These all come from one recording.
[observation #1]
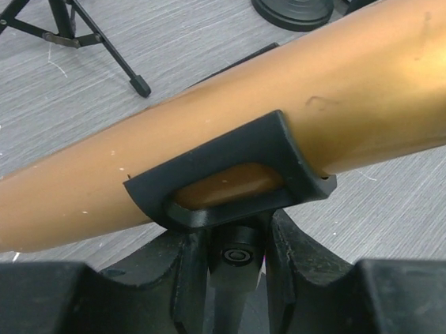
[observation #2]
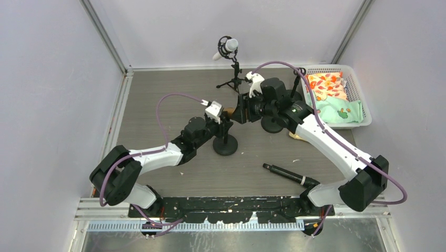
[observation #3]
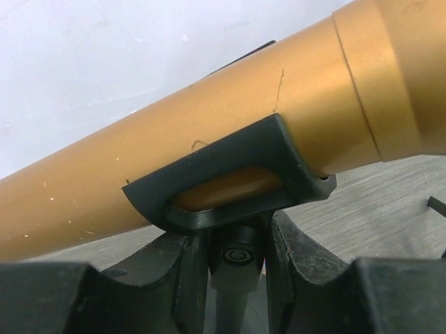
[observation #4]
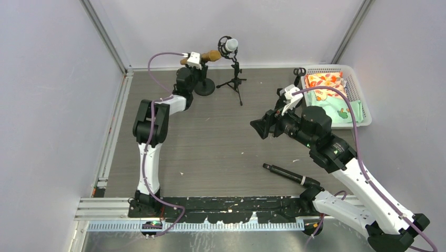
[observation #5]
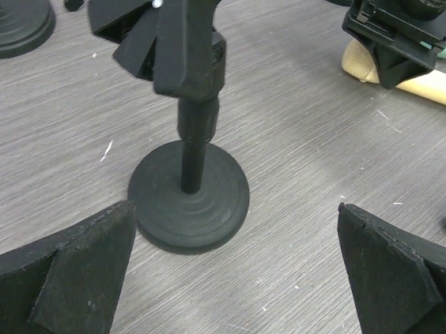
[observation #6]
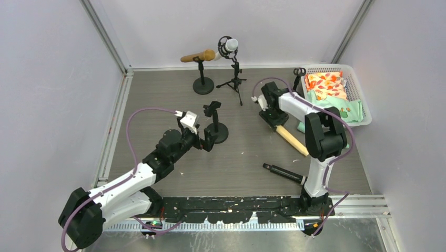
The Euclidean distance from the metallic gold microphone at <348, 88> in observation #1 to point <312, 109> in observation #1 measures 0.8 centimetres.
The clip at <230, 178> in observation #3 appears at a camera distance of 7.9 centimetres.
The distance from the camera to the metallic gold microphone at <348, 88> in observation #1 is 6.2 centimetres.
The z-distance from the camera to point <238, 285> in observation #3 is 12.7 centimetres.
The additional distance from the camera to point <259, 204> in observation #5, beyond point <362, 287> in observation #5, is 20.7 centimetres.
